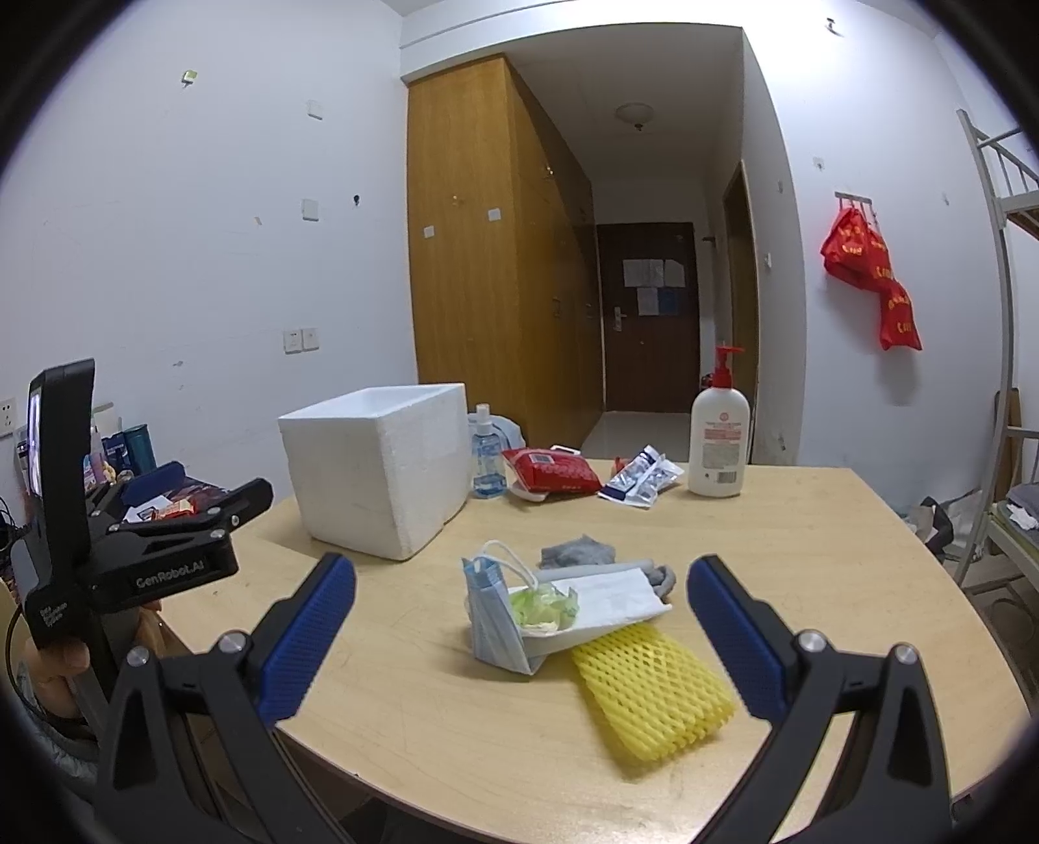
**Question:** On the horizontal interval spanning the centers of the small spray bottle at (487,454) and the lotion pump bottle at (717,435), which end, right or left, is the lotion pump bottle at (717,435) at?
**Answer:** right

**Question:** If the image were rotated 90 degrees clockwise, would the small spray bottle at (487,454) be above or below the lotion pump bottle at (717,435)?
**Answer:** above

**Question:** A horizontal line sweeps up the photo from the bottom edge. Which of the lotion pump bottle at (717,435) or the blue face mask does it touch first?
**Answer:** the blue face mask

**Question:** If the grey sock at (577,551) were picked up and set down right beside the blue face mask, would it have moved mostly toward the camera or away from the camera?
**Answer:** toward the camera

